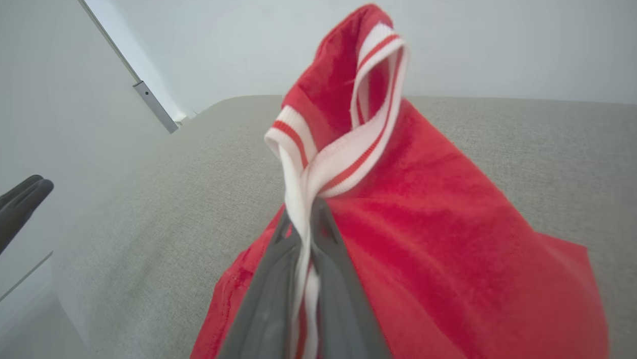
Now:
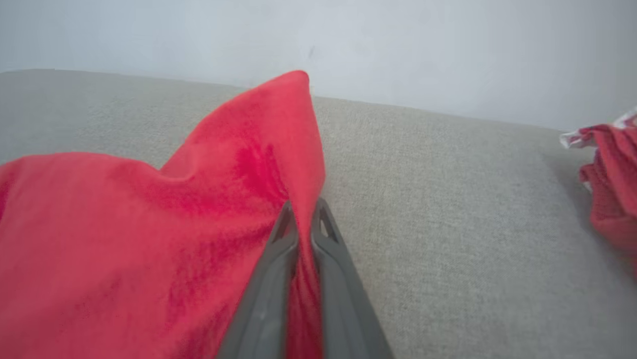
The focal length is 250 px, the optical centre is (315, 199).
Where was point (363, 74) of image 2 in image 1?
[567, 61]
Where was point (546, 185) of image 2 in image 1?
out of view
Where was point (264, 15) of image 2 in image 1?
[455, 22]
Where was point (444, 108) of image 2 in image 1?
out of view
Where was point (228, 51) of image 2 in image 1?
[410, 62]
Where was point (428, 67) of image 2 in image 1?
out of view
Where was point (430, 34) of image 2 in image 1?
out of view
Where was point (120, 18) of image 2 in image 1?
[315, 51]
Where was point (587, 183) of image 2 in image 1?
out of view
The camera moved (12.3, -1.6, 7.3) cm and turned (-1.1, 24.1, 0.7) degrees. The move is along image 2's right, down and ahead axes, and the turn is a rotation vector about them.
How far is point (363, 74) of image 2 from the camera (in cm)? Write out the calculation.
Same point in image 1: (567, 61)
Lens distortion: too large to triangulate
Estimated depth ≈ 41.3 cm
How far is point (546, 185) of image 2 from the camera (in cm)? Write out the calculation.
Same point in image 1: out of view, so can't triangulate
Estimated depth ≈ 19.5 cm
